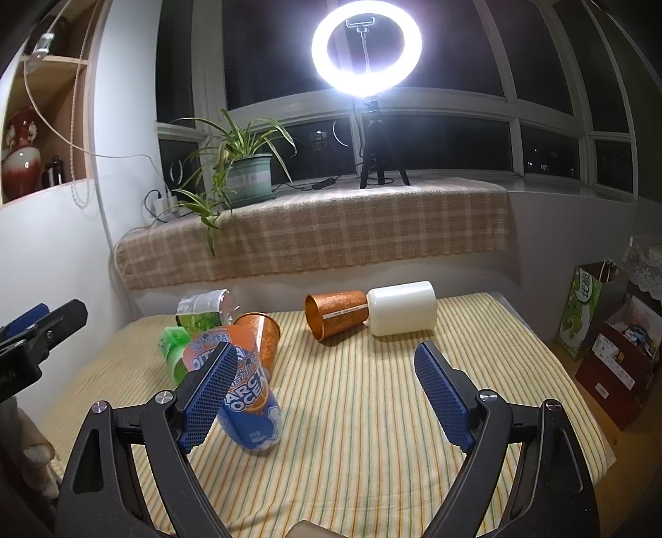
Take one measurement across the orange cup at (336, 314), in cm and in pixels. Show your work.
Real size ≈ 5.9 cm
Edge pixels: (335, 293), (338, 332)
Apparent size = √((338 - 335)² + (332 - 293)²) = 39 px
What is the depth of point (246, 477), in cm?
18.1
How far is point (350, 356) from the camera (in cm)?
34.0
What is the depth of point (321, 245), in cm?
46.5
